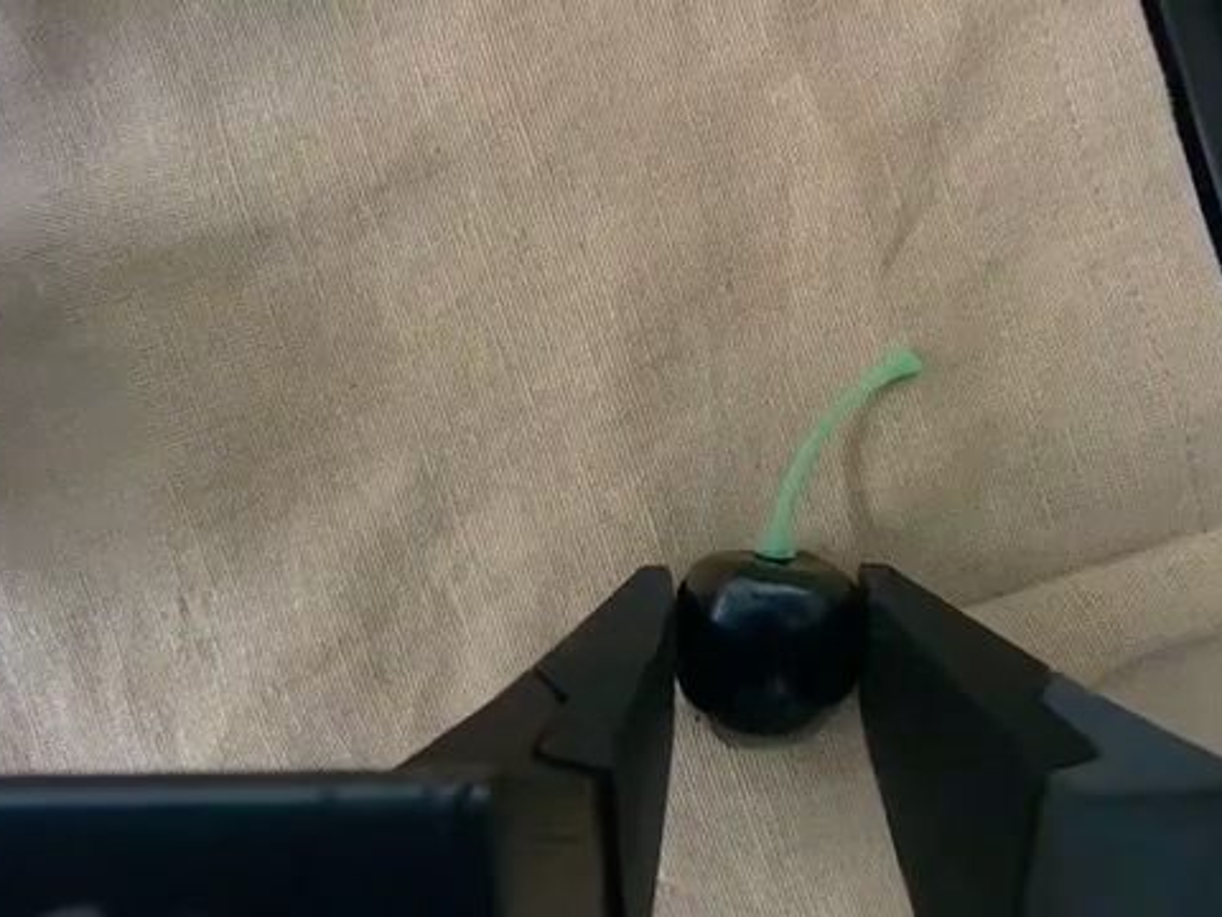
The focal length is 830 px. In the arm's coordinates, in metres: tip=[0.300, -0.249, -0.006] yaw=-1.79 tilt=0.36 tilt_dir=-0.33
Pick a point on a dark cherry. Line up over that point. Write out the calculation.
Dark cherry: pixel (770, 645)
Going straight down, the gripper lands at: (778, 610)
Offset right in the image: about -0.003 m
Offset up in the image: about -0.002 m
Image right, in the arm's axes = (cos(yaw), sin(yaw)) = (cos(-1.79), sin(-1.79)) = (-0.217, -0.976)
Image up, in the arm's axes = (-sin(yaw), cos(yaw)) = (0.976, -0.217)
Move = offset right * image right + offset up * image up = -0.003 * (-0.217, -0.976) + (-0.002) * (0.976, -0.217) = (-0.001, 0.003) m
Target = tip + move = (0.300, -0.249) + (-0.001, 0.003) = (0.299, -0.246) m
Distance to move = sqrt((-0.001)^2 + 0.003^2) = 0.003 m
Lined up before moving (within 0.02 m)? 0.003 < 0.02, so yes
